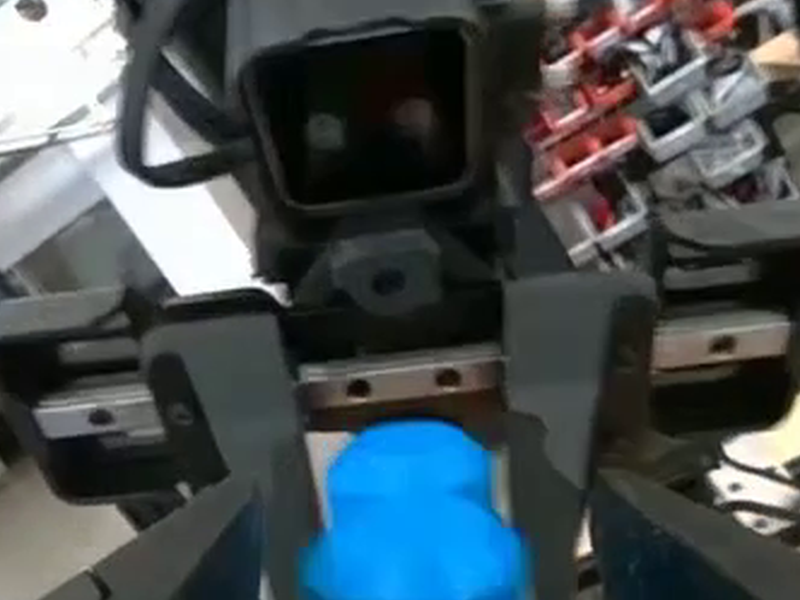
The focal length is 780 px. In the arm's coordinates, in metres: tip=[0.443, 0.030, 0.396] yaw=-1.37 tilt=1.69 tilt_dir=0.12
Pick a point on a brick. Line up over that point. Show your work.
Brick: pixel (413, 567)
Where the gripper would land: (426, 500)
Gap right in the image ≈ -0.003 m
Gap up in the image ≈ -0.020 m
Image right, in the arm's axes = (cos(yaw), sin(yaw)) = (cos(-1.37), sin(-1.37)) = (0.199, -0.980)
Image up, in the arm's axes = (-sin(yaw), cos(yaw)) = (0.980, 0.199)
Move = gap right × image right + gap up × image up = -0.003 × (0.199, -0.980) + (-0.020) × (0.980, 0.199) = (-0.020, -0.001) m
New position = tip + move = (0.443, 0.030) + (-0.020, -0.001) = (0.423, 0.029) m
Length of the move = √((-0.020)² + (-0.001)²) = 0.02002 m
Already lined up (within 0.02 m)? 0.02002 ≥ 0.02, so no
